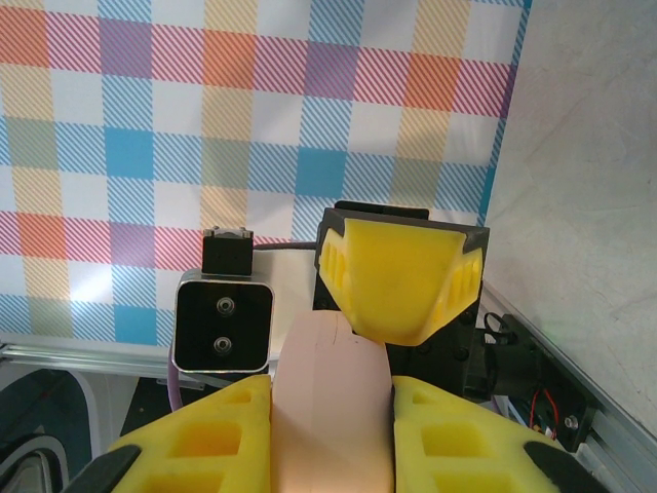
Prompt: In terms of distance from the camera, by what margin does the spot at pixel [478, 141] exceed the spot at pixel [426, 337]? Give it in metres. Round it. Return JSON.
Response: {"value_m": 0.63}

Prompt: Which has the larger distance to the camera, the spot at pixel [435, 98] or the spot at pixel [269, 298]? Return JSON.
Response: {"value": "spot at pixel [435, 98]"}

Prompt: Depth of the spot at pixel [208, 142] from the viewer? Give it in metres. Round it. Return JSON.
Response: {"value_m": 0.72}

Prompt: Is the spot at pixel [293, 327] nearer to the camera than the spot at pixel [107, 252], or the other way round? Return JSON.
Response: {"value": "spot at pixel [293, 327]"}

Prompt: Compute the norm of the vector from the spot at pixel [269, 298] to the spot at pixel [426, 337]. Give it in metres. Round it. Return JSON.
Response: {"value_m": 0.09}

